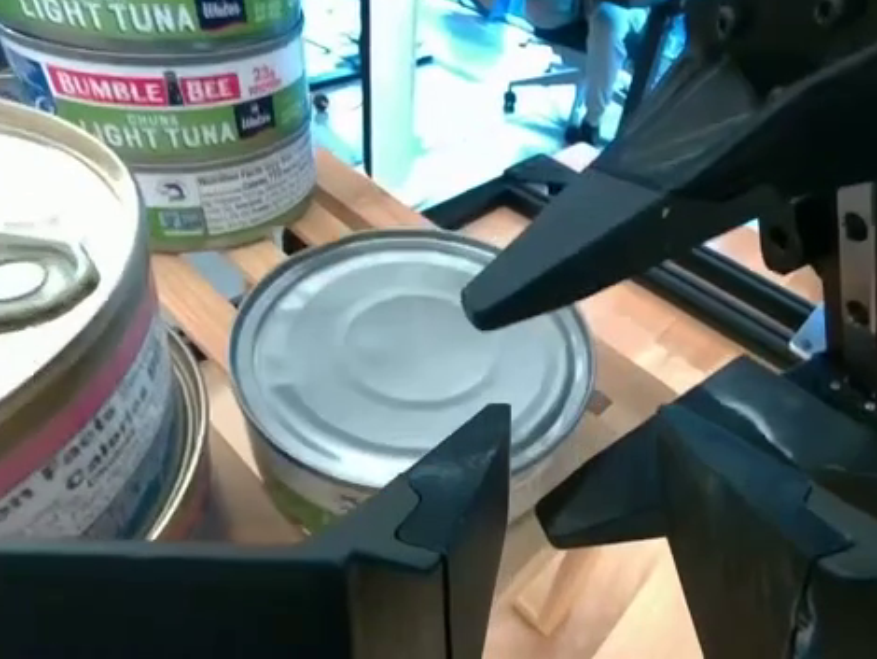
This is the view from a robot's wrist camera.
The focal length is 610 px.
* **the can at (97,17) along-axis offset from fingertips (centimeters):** 9.5
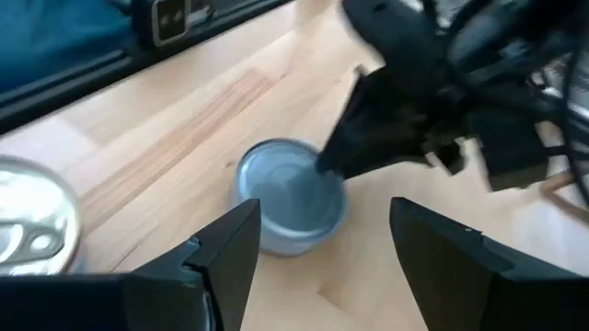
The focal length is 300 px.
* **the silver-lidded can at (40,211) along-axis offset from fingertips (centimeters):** 3.3
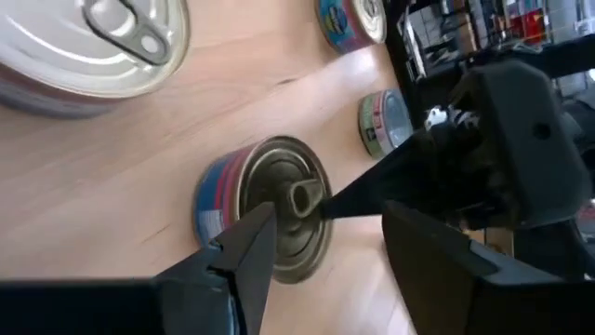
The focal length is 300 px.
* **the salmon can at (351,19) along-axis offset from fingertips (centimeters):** 24.3
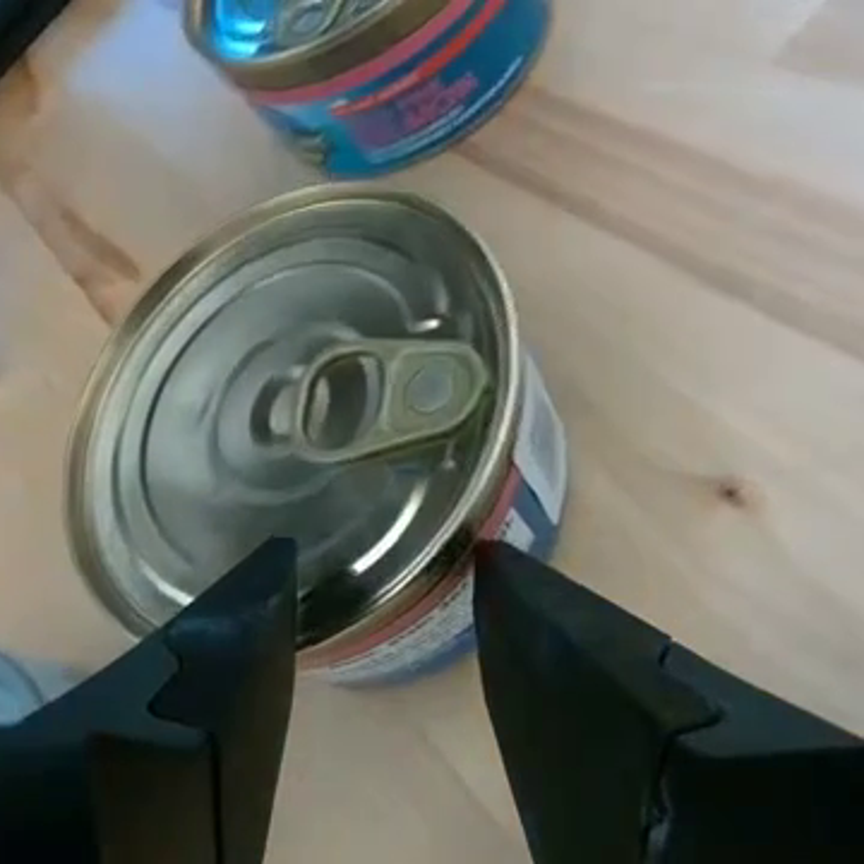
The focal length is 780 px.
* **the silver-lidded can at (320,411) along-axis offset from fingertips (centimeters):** 1.6
